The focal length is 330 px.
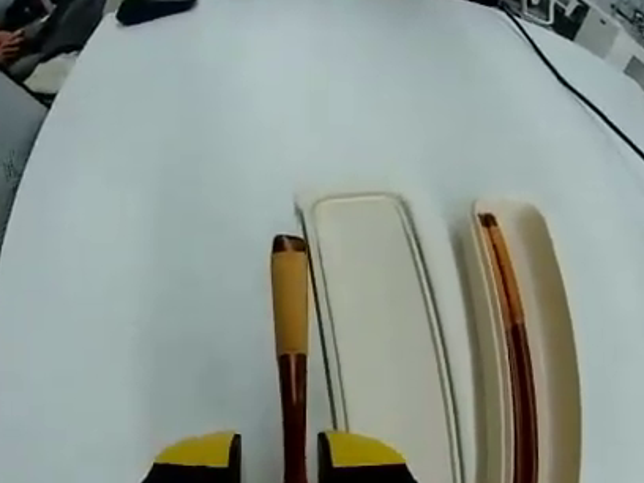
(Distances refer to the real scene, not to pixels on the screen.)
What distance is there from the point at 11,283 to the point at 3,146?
12.9 cm

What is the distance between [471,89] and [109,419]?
1.111 feet

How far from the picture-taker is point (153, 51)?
0.800 feet

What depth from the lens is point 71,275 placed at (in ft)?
0.451

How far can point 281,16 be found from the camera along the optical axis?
0.283 metres

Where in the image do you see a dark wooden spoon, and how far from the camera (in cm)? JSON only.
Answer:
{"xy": [291, 311], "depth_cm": 13.8}

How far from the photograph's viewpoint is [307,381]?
0.126m

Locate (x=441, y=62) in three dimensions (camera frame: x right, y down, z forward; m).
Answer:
(0.115, -0.168, 0.266)

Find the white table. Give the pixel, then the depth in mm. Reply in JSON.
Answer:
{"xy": [160, 232], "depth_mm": 154}

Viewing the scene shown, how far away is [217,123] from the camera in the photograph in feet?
0.638

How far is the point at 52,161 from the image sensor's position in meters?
0.175

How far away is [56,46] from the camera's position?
0.529 m

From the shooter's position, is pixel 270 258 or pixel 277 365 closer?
pixel 277 365

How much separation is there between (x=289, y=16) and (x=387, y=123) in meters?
0.183

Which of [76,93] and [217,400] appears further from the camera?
[76,93]

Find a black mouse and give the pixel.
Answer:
(163, 3)

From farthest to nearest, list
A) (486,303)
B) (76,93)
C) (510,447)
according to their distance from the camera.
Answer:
(76,93), (486,303), (510,447)

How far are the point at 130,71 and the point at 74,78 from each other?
7.0cm

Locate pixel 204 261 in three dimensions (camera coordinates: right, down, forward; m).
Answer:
(-0.054, 0.009, 0.149)

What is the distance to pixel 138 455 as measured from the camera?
0.103 meters

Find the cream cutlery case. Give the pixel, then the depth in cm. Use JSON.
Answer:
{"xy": [381, 343], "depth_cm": 13.9}
